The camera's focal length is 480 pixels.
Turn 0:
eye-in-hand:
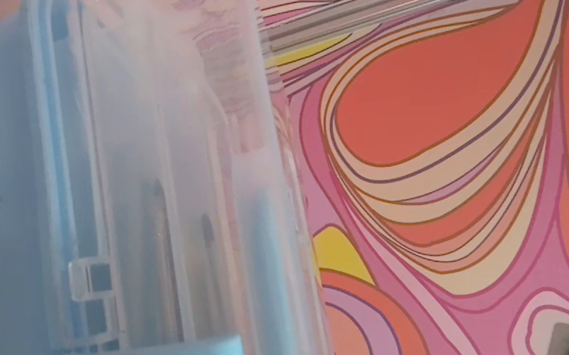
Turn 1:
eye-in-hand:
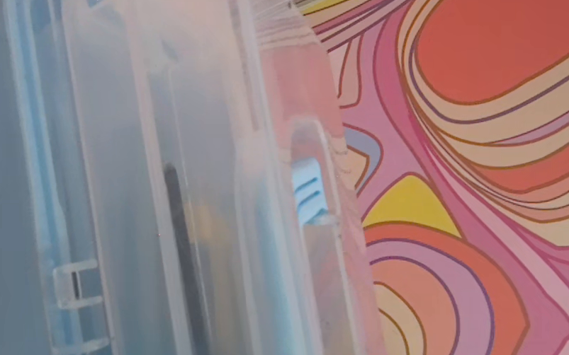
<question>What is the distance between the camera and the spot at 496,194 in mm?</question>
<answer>about 694 mm</answer>
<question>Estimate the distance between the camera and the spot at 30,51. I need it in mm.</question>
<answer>about 118 mm</answer>
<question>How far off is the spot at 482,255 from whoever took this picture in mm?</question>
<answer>about 686 mm</answer>
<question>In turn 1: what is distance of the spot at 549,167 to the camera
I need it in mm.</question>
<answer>about 683 mm</answer>
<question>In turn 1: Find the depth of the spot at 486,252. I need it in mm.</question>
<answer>about 685 mm</answer>
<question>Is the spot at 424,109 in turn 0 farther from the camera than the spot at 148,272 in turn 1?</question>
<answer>yes</answer>
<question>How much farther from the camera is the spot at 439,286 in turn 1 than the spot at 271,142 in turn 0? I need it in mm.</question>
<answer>563 mm</answer>
